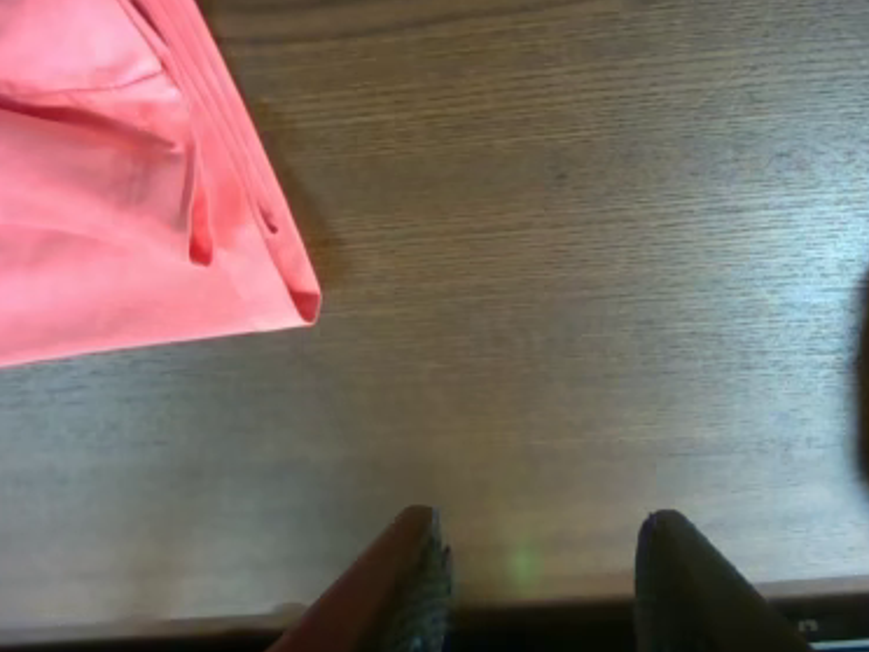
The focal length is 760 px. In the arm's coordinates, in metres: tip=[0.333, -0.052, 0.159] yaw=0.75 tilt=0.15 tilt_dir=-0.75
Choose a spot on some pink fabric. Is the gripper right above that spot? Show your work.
Pink fabric: at (43, 213)
Going straight down, the gripper lands at: (535, 82)
Offset right in the image ≈ -0.173 m
Offset up in the image ≈ -0.048 m
Image right, in the arm's axes = (cos(yaw), sin(yaw)) = (cos(0.75), sin(0.75)) = (0.732, 0.682)
Image up, in the arm's axes = (-sin(yaw), cos(yaw)) = (-0.682, 0.732)
Move = offset right × image right + offset up × image up = -0.173 × (0.732, 0.682) + (-0.048) × (-0.682, 0.732) = (-0.094, -0.153) m
Target = tip + move = (0.333, -0.052) + (-0.094, -0.153) = (0.239, -0.205) m
Distance to move = √((-0.094)² + (-0.153)²) = 0.180 m
Lined up (within 0.02 m)? 0.180 ≥ 0.02, so no
